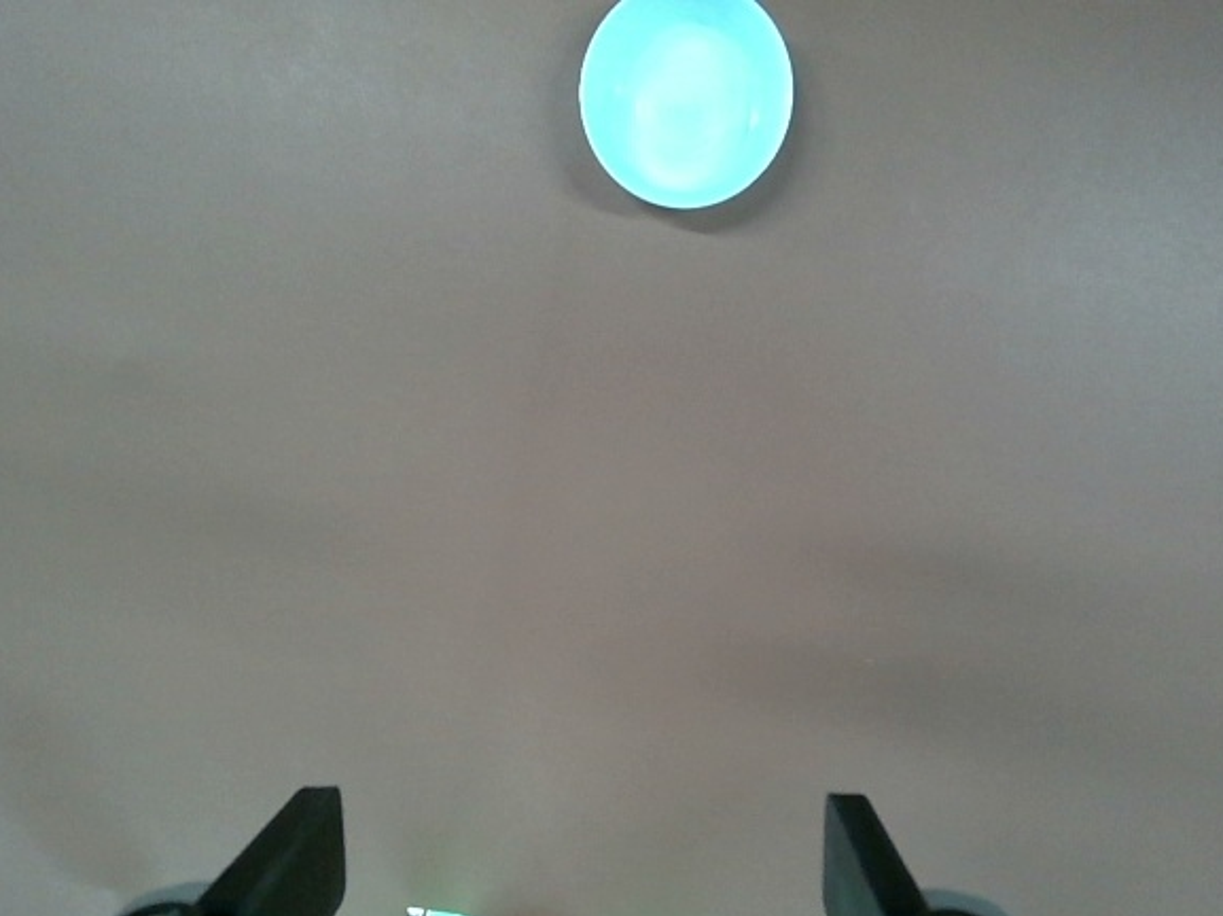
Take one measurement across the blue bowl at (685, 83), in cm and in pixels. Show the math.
Actual size ≈ 12.0 cm
Edge pixels: (581, 104), (791, 104)
Size in pixels = 791 − 581 = 210 px
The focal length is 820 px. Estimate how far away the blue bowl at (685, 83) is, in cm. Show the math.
Distance = focal length × actual size ÷ size in pixels = 820 × 12.0 ÷ 210 = 46.9 cm
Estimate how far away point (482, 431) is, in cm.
55.8
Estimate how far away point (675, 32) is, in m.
0.48
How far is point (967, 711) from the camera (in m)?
0.60
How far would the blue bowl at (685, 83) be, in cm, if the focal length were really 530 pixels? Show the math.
Distance = focal length × actual size ÷ size in pixels = 530 × 12.0 ÷ 210 = 30.3 cm
